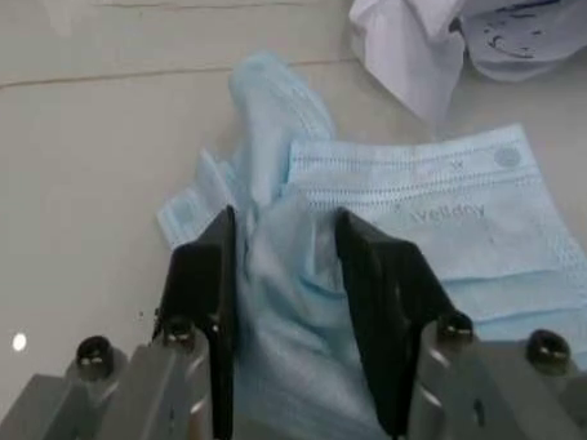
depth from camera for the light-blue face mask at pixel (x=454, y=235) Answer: I'd say 13.8 centimetres.
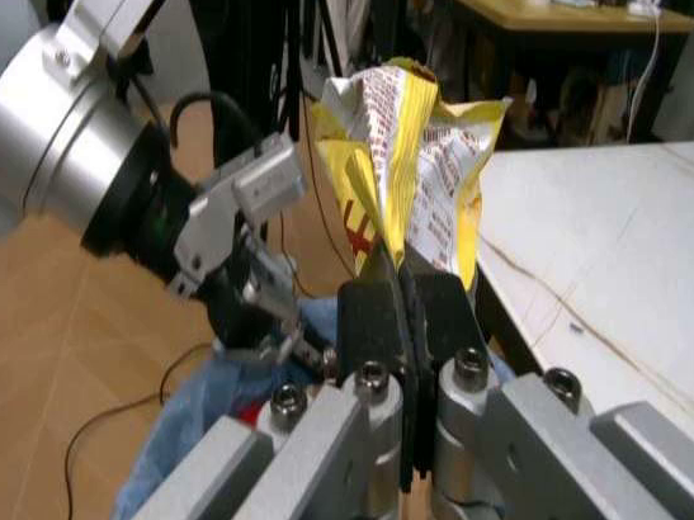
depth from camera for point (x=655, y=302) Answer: I'd say 38.0 centimetres.
